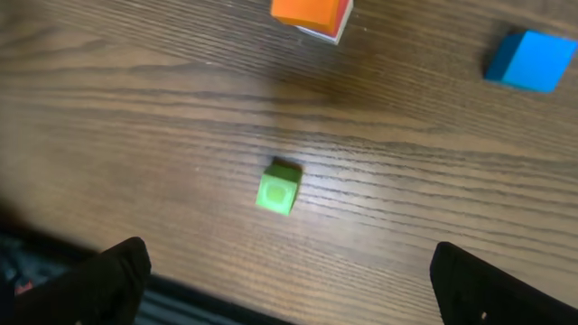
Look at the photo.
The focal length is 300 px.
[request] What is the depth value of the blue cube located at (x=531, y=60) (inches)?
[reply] 6.1 in
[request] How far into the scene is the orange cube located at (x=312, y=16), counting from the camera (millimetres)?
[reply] 125 mm
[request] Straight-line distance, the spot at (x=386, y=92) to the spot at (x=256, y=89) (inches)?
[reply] 3.5 in
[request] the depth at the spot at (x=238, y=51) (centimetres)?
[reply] 20.9 cm
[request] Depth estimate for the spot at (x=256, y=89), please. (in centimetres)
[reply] 21.5 cm
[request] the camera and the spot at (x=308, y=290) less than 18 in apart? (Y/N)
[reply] Y
